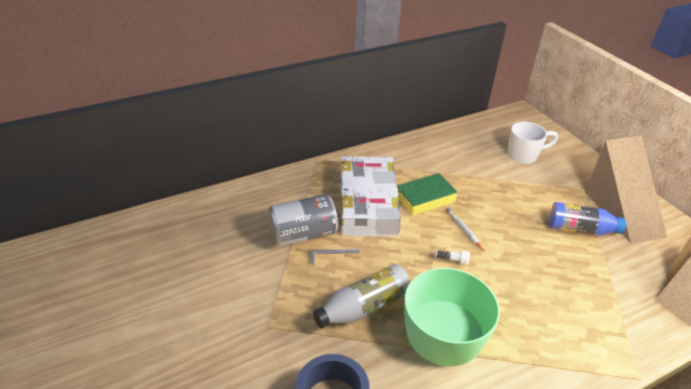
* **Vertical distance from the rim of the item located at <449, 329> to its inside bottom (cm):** 6.8 centimeters
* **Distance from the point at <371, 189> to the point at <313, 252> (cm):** 17.0 centimeters
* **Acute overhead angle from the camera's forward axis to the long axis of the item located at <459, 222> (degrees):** 25°
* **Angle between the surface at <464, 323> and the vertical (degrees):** 90°
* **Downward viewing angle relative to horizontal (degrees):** 40°
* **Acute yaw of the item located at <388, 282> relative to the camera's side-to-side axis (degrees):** 32°
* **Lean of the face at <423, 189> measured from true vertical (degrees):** 90°
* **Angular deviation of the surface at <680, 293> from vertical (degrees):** 28°
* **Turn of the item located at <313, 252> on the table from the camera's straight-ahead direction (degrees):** 85°
